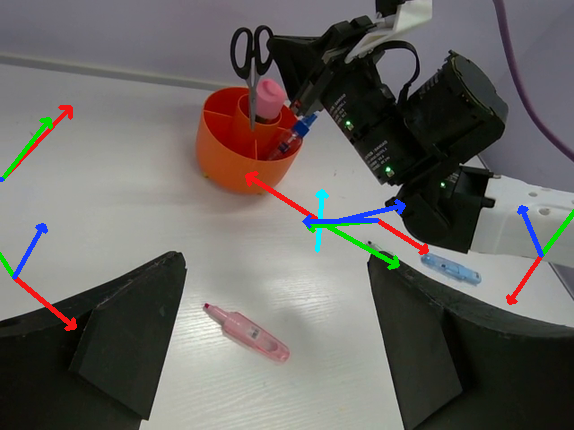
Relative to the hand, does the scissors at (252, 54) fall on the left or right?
left
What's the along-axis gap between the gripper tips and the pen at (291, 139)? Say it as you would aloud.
thirty-one centimetres
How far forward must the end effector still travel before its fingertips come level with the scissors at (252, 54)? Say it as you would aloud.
thirty centimetres
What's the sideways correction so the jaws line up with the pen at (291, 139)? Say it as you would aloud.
one centimetre right
